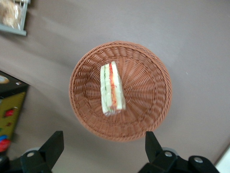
How long is a straight line from the fingertips to the sandwich at (112,88) in inches? Roughly is fine. Tell me briefly.
Answer: The sandwich at (112,88) is 8 inches away.
Does the basket at (150,90) lie left or right of the jaws? Tell me briefly.
Answer: Should be right.
how far till the fingertips are even with the basket at (150,90)
(in inches) Roughly is fine. Tell me briefly.
Answer: 10 inches in the pointing direction.
